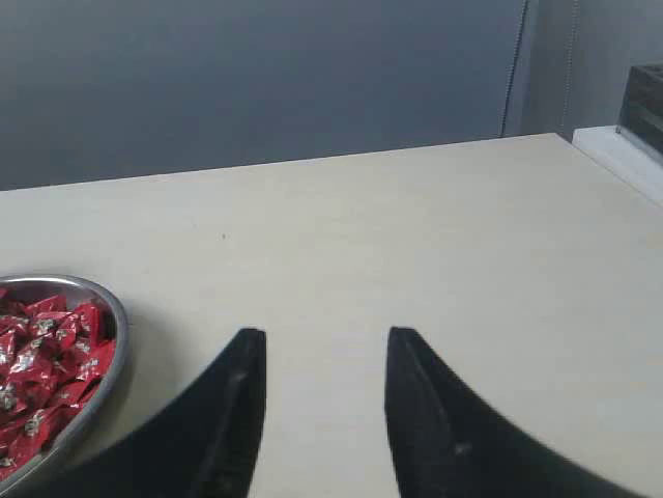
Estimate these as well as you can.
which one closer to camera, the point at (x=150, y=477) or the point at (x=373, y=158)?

The point at (x=150, y=477)

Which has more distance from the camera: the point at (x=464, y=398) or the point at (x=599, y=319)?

The point at (x=599, y=319)

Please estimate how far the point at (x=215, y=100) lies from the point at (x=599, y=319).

About 0.71 metres

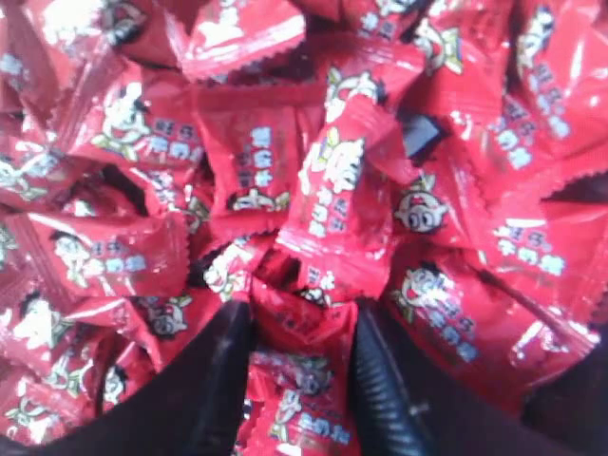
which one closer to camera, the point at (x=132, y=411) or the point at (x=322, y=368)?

The point at (x=132, y=411)

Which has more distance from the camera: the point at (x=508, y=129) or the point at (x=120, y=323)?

The point at (x=120, y=323)

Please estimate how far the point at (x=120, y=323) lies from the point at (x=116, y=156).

About 0.05 metres

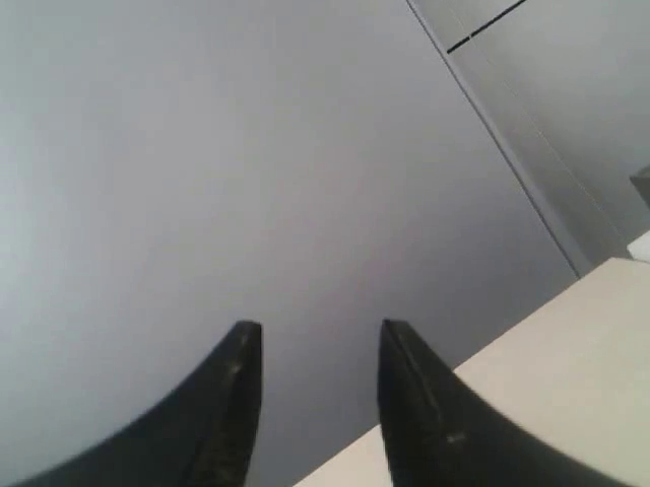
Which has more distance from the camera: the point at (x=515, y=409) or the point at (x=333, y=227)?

The point at (x=333, y=227)

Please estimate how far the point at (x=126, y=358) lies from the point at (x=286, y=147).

About 0.48 metres

